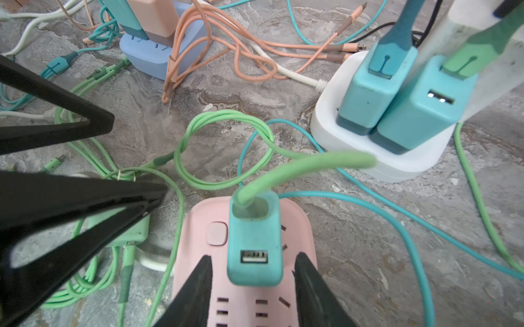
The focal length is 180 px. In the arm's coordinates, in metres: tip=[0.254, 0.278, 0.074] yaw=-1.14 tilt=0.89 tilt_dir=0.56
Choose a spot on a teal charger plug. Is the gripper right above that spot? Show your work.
Teal charger plug: pixel (255, 235)
Where the gripper would land: (247, 264)
Error right in the picture ≈ 0.006 m
Error up in the picture ≈ 0.013 m
Picture right, in the arm's axes = (cos(yaw), sin(yaw)) = (cos(-1.14), sin(-1.14)) = (0.418, -0.909)
Picture up, in the arm's axes = (-sin(yaw), cos(yaw)) = (0.909, 0.418)
Move = error right * picture right + error up * picture up = 0.006 * (0.418, -0.909) + 0.013 * (0.909, 0.418) = (0.014, 0.000) m
Goal = tip + move = (0.254, 0.278) + (0.014, 0.000) = (0.268, 0.278) m
Distance to move = sqrt(0.014^2 + 0.000^2) = 0.014 m
Lined up (within 0.02 m)? 0.014 < 0.02, so yes
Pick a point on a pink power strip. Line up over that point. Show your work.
Pink power strip: pixel (300, 235)
Where the gripper would land: (247, 264)
Error right in the picture ≈ 0.032 m
Error up in the picture ≈ 0.015 m
Picture right, in the arm's axes = (cos(yaw), sin(yaw)) = (cos(-1.14), sin(-1.14)) = (0.418, -0.909)
Picture up, in the arm's axes = (-sin(yaw), cos(yaw)) = (0.909, 0.418)
Move = error right * picture right + error up * picture up = 0.032 * (0.418, -0.909) + 0.015 * (0.909, 0.418) = (0.027, -0.023) m
Goal = tip + move = (0.254, 0.278) + (0.027, -0.023) = (0.281, 0.255) m
Distance to move = sqrt(0.027^2 + (-0.023)^2) = 0.035 m
Lined up already (within 0.02 m)? 0.035 >= 0.02, so no
